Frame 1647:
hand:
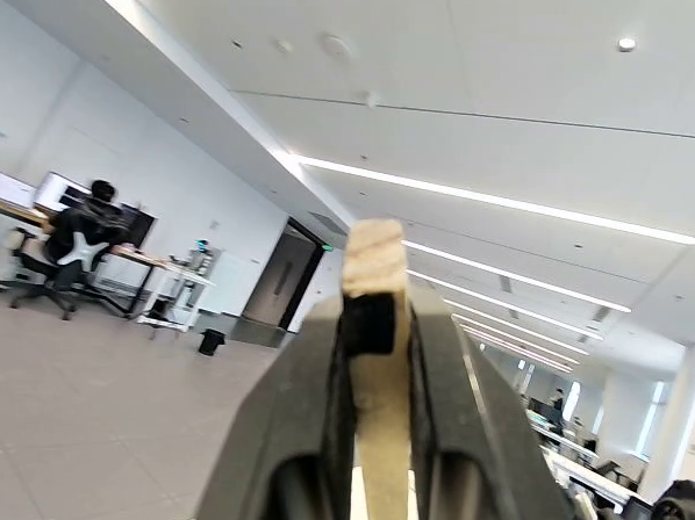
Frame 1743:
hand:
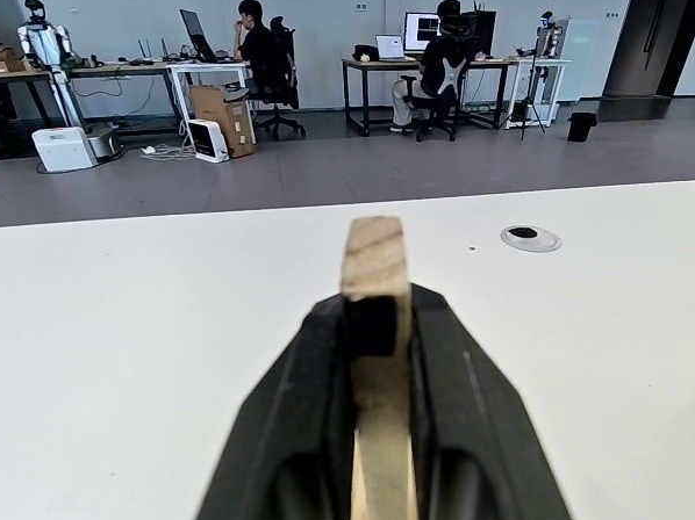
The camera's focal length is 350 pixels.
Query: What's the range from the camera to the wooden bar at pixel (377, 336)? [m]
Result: The wooden bar at pixel (377, 336) sits about 0.07m away.
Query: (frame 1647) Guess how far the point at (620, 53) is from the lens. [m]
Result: It's about 1.59m away.
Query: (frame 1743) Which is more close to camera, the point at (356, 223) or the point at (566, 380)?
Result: The nearer one is the point at (356, 223).
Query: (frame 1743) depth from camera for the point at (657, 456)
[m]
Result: Around 0.16m.
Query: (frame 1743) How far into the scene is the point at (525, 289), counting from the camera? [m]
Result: The camera is 0.28m from the point at (525, 289).
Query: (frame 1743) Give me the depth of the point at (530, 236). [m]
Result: Roughly 0.35m from the viewpoint.
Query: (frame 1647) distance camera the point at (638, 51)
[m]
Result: Approximately 1.54m.
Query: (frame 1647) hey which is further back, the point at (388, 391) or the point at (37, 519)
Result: Probably the point at (37, 519).
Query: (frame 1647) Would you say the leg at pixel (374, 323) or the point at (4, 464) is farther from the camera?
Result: I think the point at (4, 464).
